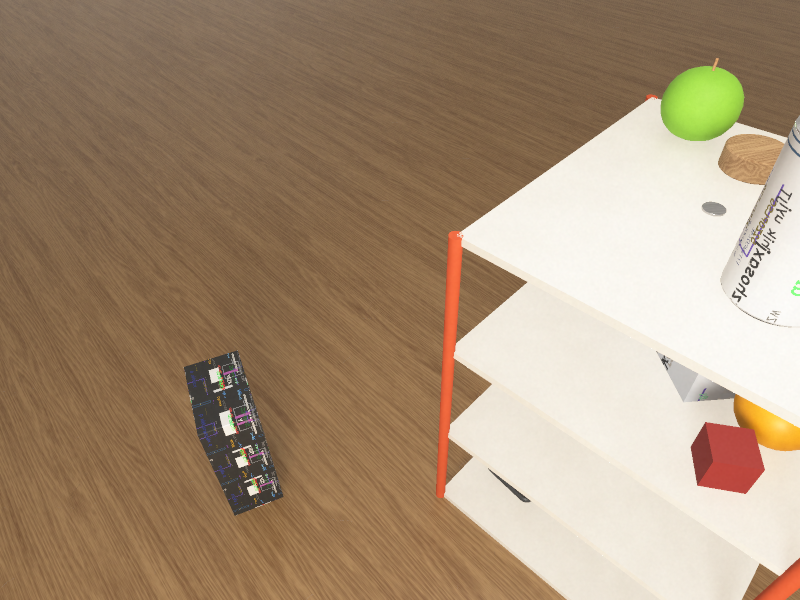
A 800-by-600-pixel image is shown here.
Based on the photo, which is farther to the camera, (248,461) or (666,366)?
(248,461)

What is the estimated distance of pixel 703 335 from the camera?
14.33 inches

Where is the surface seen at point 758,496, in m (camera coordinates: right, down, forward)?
(0.264, 0.145, 0.425)

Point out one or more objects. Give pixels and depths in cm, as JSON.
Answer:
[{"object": "cylinder", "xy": [749, 157], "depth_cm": 47.9}, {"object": "block", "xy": [726, 458], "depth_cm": 41.0}]

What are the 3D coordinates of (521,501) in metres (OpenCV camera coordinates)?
(0.148, 0.246, 0.705)

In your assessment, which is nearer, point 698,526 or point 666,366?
point 666,366

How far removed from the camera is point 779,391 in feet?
1.09

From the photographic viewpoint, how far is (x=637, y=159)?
520 mm

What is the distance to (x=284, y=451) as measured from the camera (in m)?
0.77

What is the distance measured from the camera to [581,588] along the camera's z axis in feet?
2.07

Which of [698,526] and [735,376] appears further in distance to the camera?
[698,526]

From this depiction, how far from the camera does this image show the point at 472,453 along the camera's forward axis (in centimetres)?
60.8

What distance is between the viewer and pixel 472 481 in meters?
0.72

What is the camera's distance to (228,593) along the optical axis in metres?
0.64

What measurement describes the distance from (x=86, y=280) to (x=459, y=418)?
757 millimetres

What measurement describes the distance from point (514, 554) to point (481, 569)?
42mm

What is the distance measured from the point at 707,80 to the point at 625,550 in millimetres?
425

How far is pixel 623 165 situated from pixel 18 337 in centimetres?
93.4
